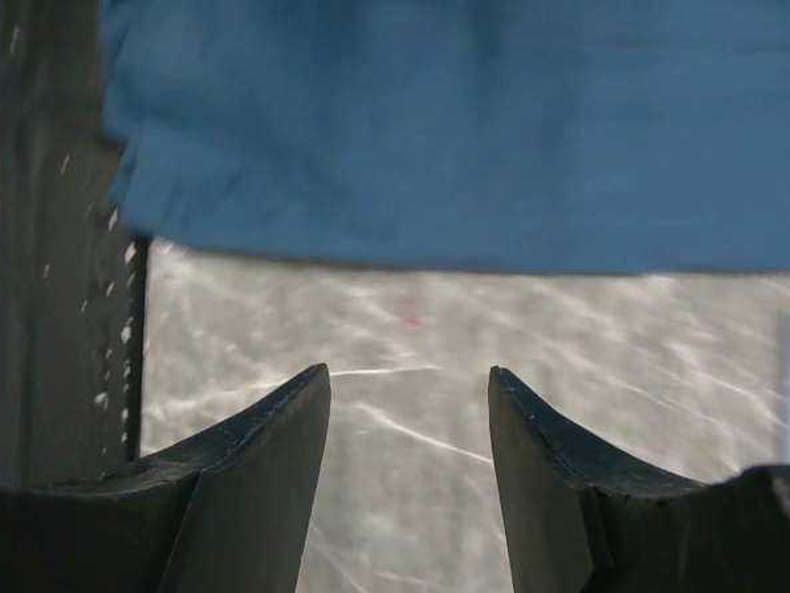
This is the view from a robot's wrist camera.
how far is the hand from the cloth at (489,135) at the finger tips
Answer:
19.0cm
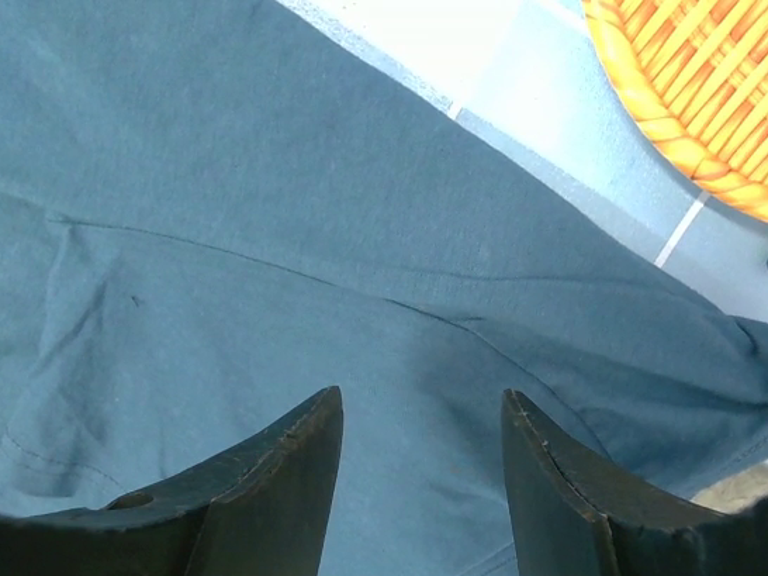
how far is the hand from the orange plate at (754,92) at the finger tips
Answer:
12.8cm
